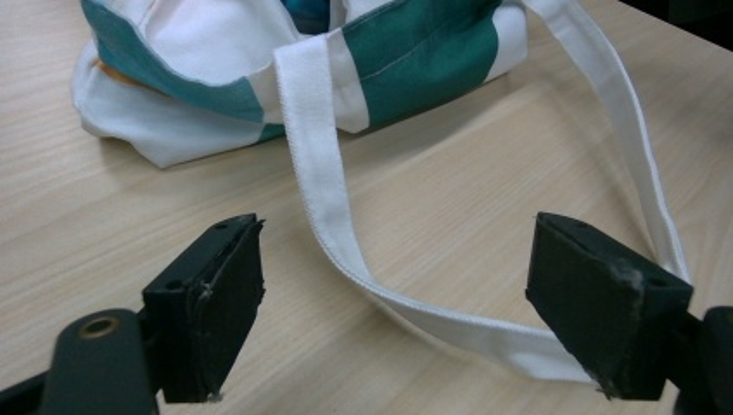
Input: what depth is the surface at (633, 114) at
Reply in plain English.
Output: The camera is separated from the surface at (633, 114) by 222 millimeters.
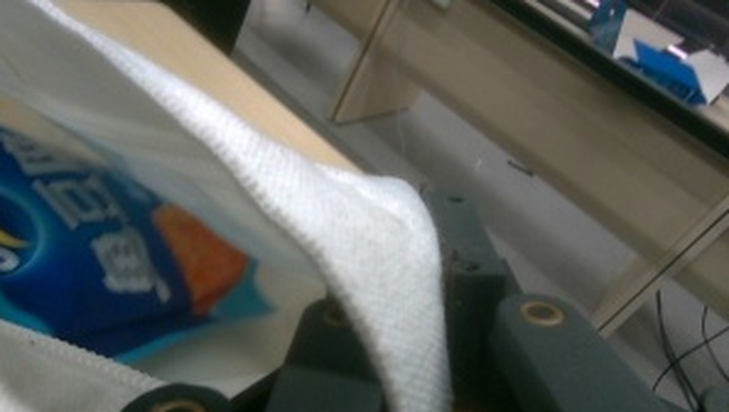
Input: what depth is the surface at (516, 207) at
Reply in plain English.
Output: The camera is separated from the surface at (516, 207) by 2245 millimeters.
